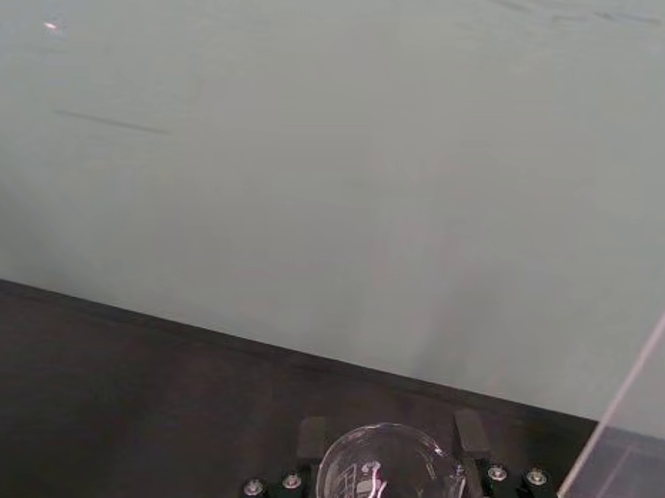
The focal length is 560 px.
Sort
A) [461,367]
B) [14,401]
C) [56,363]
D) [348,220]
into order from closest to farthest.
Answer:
[14,401]
[56,363]
[348,220]
[461,367]

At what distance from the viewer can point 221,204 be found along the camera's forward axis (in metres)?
0.623

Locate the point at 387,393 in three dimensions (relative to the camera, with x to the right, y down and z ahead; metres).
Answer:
(0.030, 0.077, 0.301)

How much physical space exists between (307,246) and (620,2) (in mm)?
379

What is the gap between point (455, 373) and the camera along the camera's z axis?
0.705 metres

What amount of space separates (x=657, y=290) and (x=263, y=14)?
1.542ft

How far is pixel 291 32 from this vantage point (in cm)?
49.4

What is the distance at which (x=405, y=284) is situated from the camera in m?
0.633

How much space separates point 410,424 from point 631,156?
34.6 cm

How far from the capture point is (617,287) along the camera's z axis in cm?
56.6

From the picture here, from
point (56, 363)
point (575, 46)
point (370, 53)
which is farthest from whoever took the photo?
point (370, 53)

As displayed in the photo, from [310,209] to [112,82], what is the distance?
0.232 m

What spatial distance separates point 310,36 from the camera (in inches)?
19.39

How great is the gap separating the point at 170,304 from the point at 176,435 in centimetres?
48.5

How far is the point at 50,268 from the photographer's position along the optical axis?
741mm

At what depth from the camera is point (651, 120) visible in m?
0.460

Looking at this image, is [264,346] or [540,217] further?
[540,217]

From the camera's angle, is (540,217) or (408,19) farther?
(540,217)

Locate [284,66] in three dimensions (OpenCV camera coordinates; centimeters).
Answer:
(-4.3, -16.7, 51.4)

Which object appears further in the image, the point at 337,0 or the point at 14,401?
the point at 337,0

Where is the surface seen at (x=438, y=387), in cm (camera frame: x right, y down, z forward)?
(5.9, 7.6, 30.8)

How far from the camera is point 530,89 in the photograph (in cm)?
47.1

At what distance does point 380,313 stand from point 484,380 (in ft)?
0.539
